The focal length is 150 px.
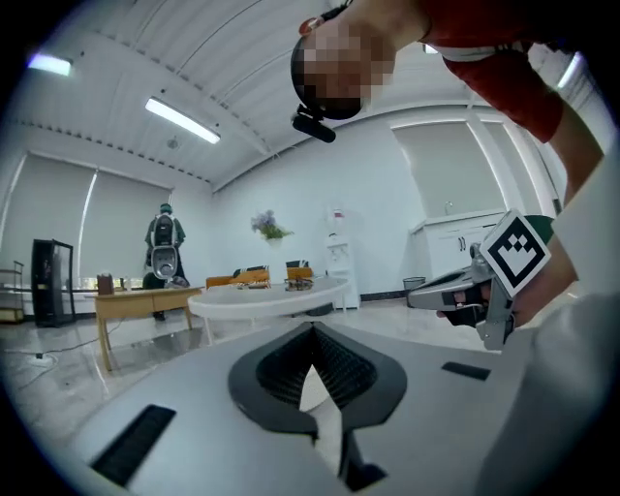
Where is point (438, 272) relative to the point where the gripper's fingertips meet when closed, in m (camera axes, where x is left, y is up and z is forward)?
(-1.158, -0.164, 0.976)

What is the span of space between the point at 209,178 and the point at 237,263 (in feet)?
7.319

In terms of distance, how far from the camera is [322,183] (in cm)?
215.3

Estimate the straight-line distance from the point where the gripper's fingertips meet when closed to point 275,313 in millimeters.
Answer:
199

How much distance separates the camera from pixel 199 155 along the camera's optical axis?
218.3 cm

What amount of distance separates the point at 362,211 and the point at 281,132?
6.577 ft

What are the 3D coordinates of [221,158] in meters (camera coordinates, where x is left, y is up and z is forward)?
(1.823, 1.853, 2.451)

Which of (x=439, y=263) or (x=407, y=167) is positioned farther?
(x=407, y=167)

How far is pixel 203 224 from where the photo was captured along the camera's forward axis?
2968 millimetres

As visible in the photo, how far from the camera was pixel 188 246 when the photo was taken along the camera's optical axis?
2625mm

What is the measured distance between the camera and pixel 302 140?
7.717 ft

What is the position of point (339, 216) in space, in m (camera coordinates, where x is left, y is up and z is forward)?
(-0.350, 0.394, 1.742)

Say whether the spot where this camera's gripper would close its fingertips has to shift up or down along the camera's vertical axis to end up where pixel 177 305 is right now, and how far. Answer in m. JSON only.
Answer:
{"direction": "down", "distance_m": 0.367}

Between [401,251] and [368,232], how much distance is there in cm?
48.9

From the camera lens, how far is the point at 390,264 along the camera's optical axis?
1.718m

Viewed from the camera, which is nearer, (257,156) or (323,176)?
(323,176)

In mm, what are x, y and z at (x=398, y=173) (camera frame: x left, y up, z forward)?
(-1209, 1034, 1717)

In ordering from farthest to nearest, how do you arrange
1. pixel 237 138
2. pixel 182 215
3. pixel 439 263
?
pixel 182 215
pixel 237 138
pixel 439 263

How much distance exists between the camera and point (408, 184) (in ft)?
5.462

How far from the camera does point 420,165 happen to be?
5.308 feet

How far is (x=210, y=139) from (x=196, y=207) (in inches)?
71.01

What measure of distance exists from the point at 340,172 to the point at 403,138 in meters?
1.168

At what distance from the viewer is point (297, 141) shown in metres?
2.210

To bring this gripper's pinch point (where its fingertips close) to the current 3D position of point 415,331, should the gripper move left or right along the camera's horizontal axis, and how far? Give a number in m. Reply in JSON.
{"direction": "right", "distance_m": 0.699}

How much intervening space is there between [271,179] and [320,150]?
102.2cm

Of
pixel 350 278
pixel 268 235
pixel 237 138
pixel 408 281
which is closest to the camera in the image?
pixel 268 235

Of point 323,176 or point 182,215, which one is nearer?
point 323,176
